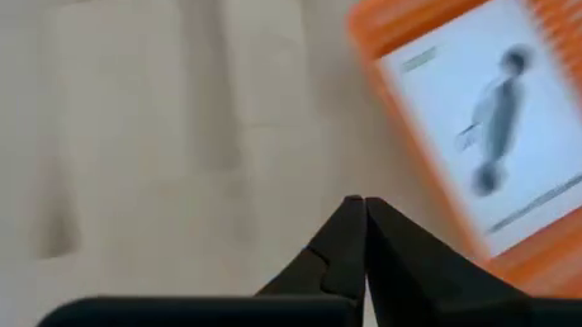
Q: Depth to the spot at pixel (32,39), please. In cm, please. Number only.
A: 22.3
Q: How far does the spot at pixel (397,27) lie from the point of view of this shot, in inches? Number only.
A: 7.6
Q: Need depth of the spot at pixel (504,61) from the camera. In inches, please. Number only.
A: 8.1
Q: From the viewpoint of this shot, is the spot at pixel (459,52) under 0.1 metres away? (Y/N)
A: N.
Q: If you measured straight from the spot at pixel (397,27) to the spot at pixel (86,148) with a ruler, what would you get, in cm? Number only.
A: 17.1
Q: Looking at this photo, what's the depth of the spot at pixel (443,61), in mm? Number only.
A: 207
